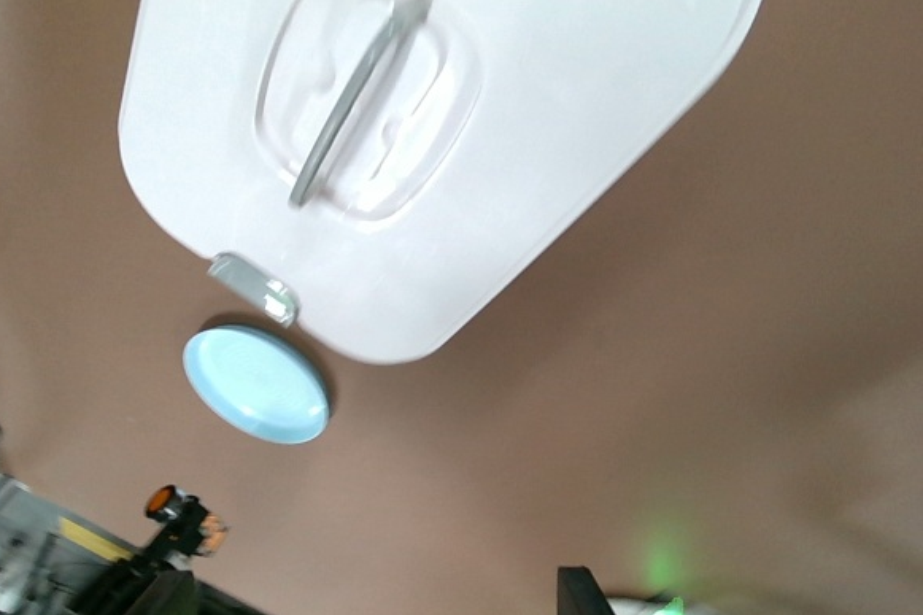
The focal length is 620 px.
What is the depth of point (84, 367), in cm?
86.3
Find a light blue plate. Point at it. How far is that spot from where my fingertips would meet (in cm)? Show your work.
Where the fingertips would meet: pixel (377, 580), depth: about 16.4 cm
Light blue plate: pixel (250, 377), depth: about 74.6 cm
Forward = object depth - fingertip depth = 74.6 - 16.4 = 58.2 cm
Right of the fingertips: about -19.3 cm
Down from the fingertips: about -3.5 cm
Straight-line distance = sqrt(forward^2 + right^2 + down^2) = sqrt(58.2^2 + (-19.3)^2 + (-3.5)^2) = 61.4 cm
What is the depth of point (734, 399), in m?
0.543
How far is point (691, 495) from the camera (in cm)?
64.1
